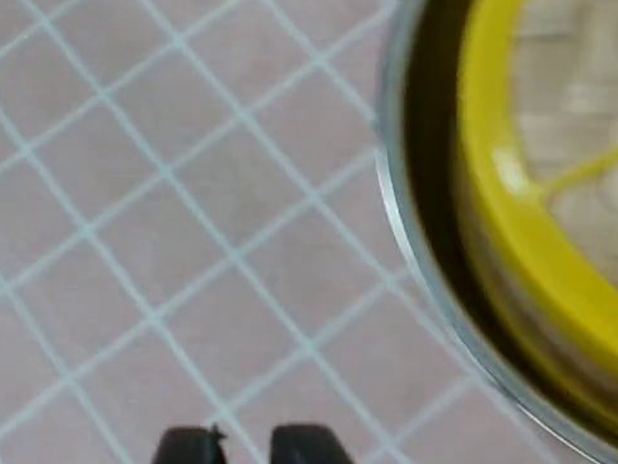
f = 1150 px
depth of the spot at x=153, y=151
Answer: 44.3 centimetres
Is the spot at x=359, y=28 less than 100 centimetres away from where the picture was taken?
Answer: yes
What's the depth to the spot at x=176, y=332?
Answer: 41.8 centimetres
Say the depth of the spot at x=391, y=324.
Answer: 42.1 centimetres
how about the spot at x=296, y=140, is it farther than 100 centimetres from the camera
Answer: no
